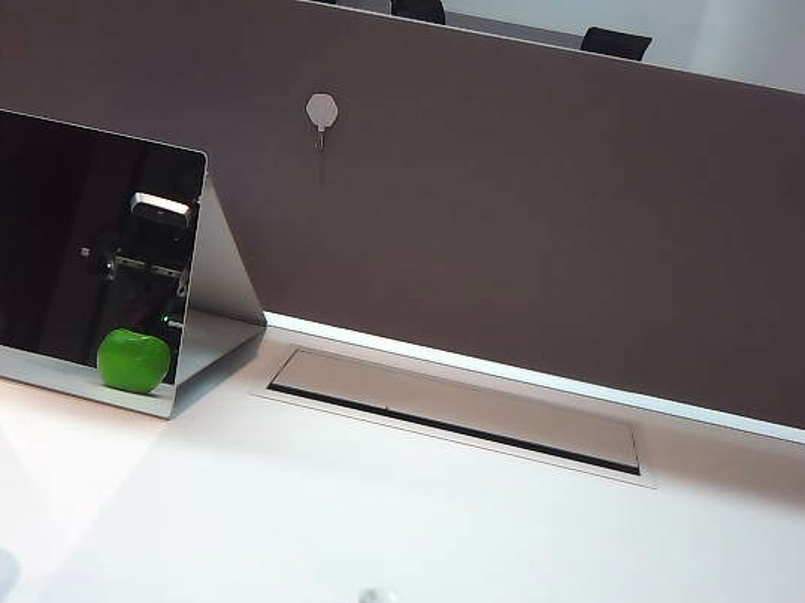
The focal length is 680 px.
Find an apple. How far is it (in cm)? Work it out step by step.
Position in the image: (132, 358)
Opposite edges: (97, 351), (166, 371)
Size in the image = √((166 - 97)² + (371 - 351)²) = 72 px
Actual size ≈ 6.4 cm
Depth = focal length × actual size / size in the image = 680 × 6.4 / 72 = 60.4 cm
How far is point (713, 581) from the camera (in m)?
0.533
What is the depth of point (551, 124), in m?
0.639
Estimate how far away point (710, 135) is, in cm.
61.9
